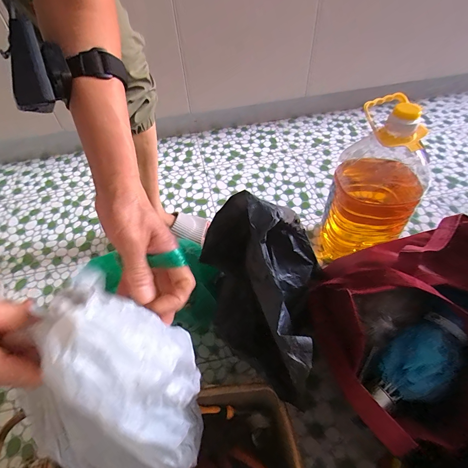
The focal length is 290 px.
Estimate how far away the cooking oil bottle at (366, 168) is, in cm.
59.1
